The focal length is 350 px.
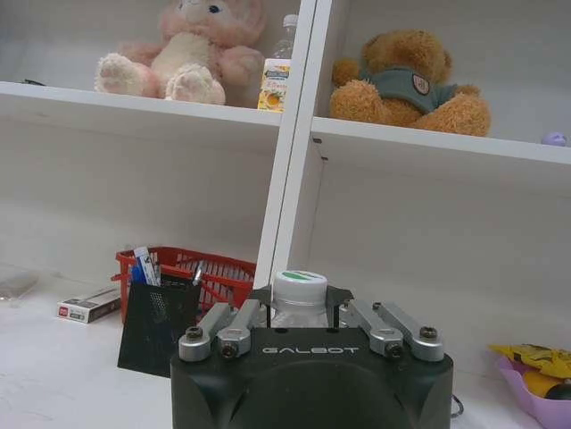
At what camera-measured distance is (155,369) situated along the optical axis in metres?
0.426

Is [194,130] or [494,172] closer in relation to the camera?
[494,172]

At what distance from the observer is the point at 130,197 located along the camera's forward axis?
0.729m

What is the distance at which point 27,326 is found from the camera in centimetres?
49.7

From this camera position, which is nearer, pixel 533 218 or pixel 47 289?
pixel 533 218

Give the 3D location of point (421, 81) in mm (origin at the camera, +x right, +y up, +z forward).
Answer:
(210, 203, 519)

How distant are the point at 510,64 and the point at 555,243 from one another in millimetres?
313

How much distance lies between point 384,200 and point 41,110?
24.31 inches

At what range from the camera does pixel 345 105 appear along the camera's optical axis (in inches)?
16.75

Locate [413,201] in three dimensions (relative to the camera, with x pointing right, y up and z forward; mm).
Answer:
(237, 28, 623)

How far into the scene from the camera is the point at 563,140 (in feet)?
1.452

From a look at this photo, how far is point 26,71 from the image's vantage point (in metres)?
0.782

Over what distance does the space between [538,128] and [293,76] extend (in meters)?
0.450

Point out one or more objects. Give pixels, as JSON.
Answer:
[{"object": "green cap", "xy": [299, 296]}, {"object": "black mesh pen holder", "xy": [158, 324]}]

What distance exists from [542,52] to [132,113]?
67.4 centimetres

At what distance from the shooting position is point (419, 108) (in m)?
0.504

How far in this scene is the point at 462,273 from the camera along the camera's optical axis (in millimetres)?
606

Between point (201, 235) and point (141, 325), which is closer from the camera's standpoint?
point (141, 325)
